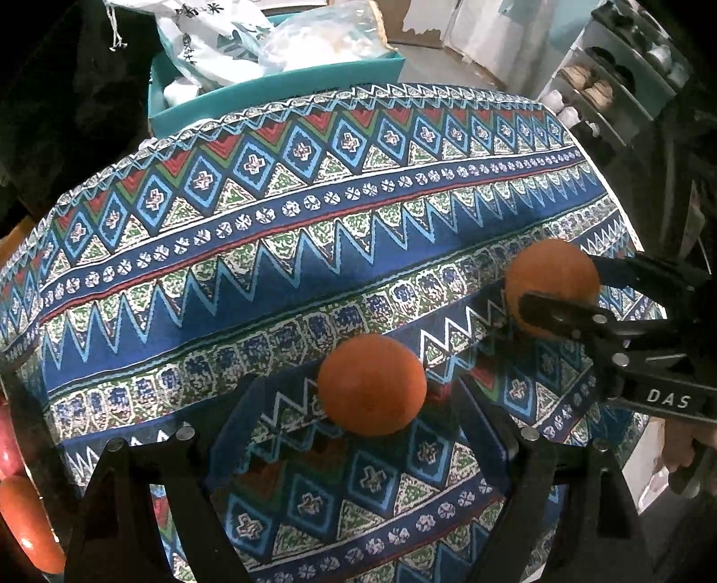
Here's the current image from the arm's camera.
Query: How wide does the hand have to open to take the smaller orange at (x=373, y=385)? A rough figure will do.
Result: Roughly 4 cm.
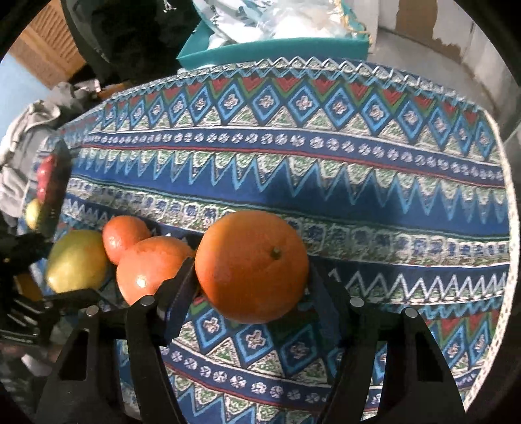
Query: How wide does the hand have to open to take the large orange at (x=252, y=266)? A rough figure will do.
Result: Roughly 6 cm.
